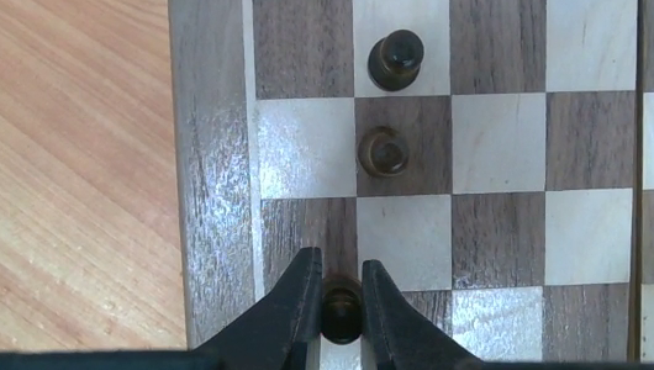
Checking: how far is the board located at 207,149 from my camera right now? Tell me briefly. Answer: Depth: 16.6 cm.
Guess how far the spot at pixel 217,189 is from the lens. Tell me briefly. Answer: I'd say 16.6 cm.
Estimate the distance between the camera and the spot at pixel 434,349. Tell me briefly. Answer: 8.2 cm.
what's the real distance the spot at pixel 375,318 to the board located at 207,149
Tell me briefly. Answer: I'd say 8.9 cm.
